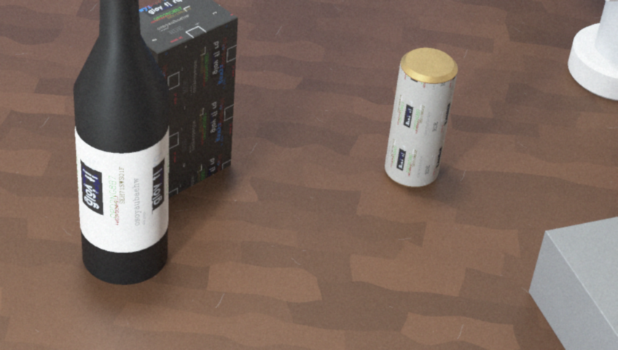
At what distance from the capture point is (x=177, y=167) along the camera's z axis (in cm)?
119.0

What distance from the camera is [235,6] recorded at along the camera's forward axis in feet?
4.79

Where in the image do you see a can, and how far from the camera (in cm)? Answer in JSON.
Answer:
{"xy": [420, 117], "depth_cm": 118.4}

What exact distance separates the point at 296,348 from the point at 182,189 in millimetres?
219

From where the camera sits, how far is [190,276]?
1.13 metres

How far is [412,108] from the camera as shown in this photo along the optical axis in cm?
118.1

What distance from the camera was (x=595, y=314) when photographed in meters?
1.04

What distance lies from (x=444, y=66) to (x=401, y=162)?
0.11m

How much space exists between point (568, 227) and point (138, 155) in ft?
1.23

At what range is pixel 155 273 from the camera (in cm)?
112.9

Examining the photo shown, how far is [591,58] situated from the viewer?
54.12 inches

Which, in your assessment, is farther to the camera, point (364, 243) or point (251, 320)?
point (364, 243)

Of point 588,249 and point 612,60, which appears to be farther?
point 612,60

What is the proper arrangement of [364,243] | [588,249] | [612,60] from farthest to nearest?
[612,60] → [364,243] → [588,249]

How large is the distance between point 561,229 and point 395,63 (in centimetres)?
36.3

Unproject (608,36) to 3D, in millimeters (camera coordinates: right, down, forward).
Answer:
(319, -148, 1363)

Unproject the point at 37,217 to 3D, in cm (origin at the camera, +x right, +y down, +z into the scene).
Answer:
(-24.9, 3.9, 117.4)

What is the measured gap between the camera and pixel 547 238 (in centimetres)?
109.8
